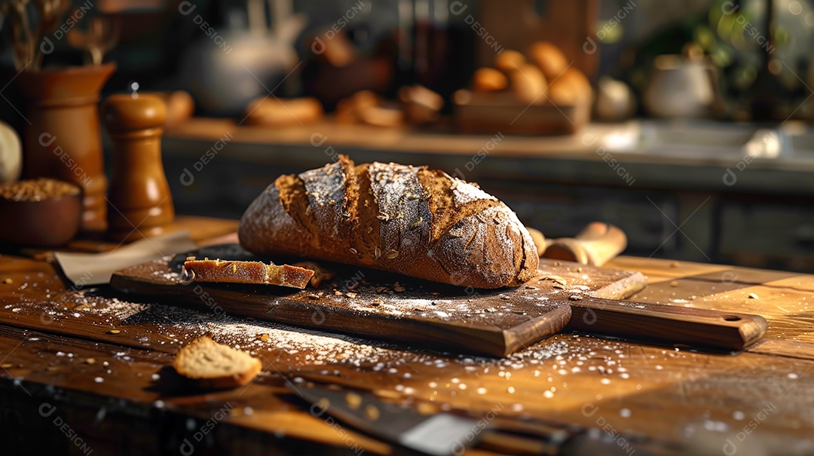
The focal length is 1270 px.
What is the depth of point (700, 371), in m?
1.023
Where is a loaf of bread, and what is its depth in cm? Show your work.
Pixel: (392, 224)
Opposite edges: (252, 204), (533, 243)
Apparent size = √((533 - 252)² + (243 - 204)²) = 284 px
Real size ≈ 26.2 cm
Depth = focal length × real size / apparent size = 1270 × 26.2 / 284 = 117.2 cm
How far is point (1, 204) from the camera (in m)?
1.345
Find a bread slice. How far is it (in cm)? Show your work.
Pixel: (247, 273)
Opposite edges: (184, 266), (311, 276)
Apparent size = √((311 - 184)² + (276 - 266)²) = 127 px
Real size ≈ 11.5 cm
Depth = focal length × real size / apparent size = 1270 × 11.5 / 127 = 115.0 cm
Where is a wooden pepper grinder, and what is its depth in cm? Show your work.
Pixel: (136, 167)
Opposite edges: (134, 93), (139, 237)
Apparent size = √((139 - 134)² + (237 - 93)²) = 144 px
Real size ≈ 16.0 cm
Depth = focal length × real size / apparent size = 1270 × 16.0 / 144 = 141.1 cm
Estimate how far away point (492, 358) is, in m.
1.055
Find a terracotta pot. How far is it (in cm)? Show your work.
Pixel: (68, 132)
Opposite edges: (54, 68), (87, 230)
Apparent size = √((87 - 54)² + (230 - 68)²) = 165 px
Real size ≈ 18.6 cm
Depth = focal length × real size / apparent size = 1270 × 18.6 / 165 = 143.2 cm
